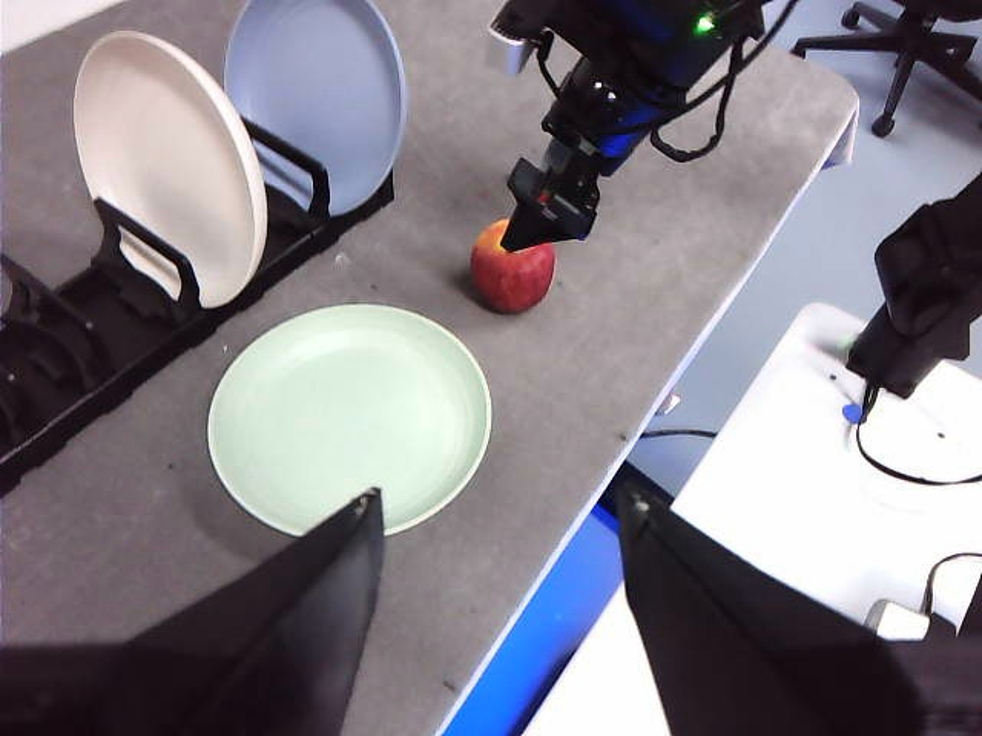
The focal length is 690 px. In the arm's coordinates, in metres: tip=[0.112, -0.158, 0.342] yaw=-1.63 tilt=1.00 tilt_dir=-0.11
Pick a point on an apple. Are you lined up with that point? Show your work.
Apple: at (513, 282)
Spot straight below the gripper: below the picture
Error right in the picture ≈ 0.029 m
Error up in the picture ≈ 0.334 m
Picture right, in the arm's axes = (cos(yaw), sin(yaw)) = (cos(-1.63), sin(-1.63)) = (-0.059, -0.998)
Picture up, in the arm's axes = (-sin(yaw), cos(yaw)) = (0.998, -0.059)
Move = error right · picture right + error up · picture up = 0.029 · (-0.059, -0.998) + 0.334 · (0.998, -0.059) = (0.332, -0.049) m
Target = tip + move = (0.112, -0.158) + (0.332, -0.049) = (0.444, -0.207) m
Length of the move = √(0.332² + (-0.049)²) = 0.336 m
Lined up (within 0.02 m)? 0.336 ≥ 0.02, so no
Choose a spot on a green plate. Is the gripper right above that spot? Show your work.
Green plate: at (356, 397)
Spot straight below the gripper: below the picture
Error right in the picture ≈ -0.088 m
Error up in the picture ≈ 0.242 m
Picture right, in the arm's axes = (cos(yaw), sin(yaw)) = (cos(-1.63), sin(-1.63)) = (-0.059, -0.998)
Picture up, in the arm's axes = (-sin(yaw), cos(yaw)) = (0.998, -0.059)
Move = error right · picture right + error up · picture up = -0.088 · (-0.059, -0.998) + 0.242 · (0.998, -0.059) = (0.247, 0.074) m
Target = tip + move = (0.112, -0.158) + (0.247, 0.074) = (0.359, -0.084) m
Length of the move = √(0.247² + 0.074²) = 0.258 m
Lined up (within 0.02 m)? 0.258 ≥ 0.02, so no
